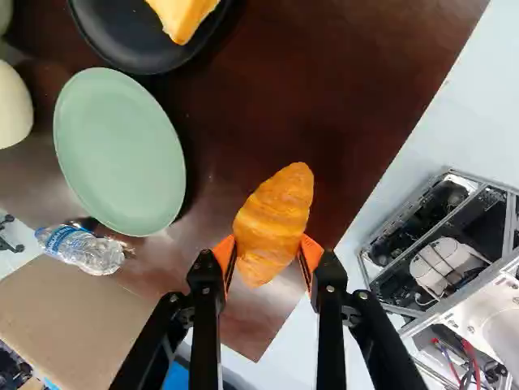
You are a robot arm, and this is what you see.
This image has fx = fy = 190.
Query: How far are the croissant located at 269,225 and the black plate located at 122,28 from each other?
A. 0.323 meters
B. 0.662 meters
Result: A. 0.323 meters
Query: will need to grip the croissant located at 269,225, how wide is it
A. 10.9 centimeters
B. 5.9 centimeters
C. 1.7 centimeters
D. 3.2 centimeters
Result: B. 5.9 centimeters
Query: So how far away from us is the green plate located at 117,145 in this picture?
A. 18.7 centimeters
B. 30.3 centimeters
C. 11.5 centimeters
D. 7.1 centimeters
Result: B. 30.3 centimeters
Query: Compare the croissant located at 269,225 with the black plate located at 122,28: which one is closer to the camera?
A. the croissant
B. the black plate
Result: A. the croissant
